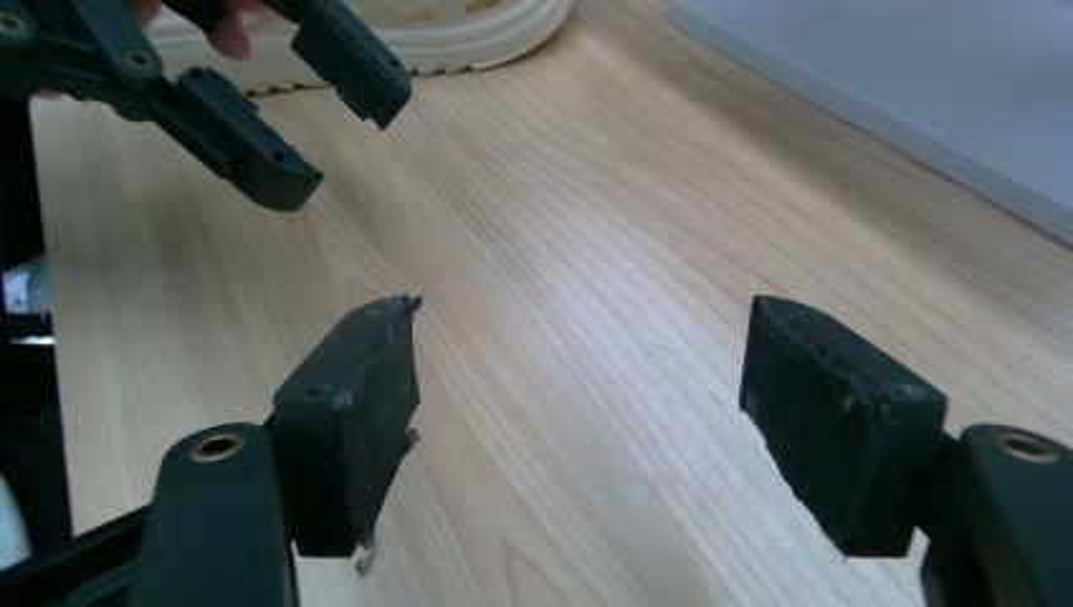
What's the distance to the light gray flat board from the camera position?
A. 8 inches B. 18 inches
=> A
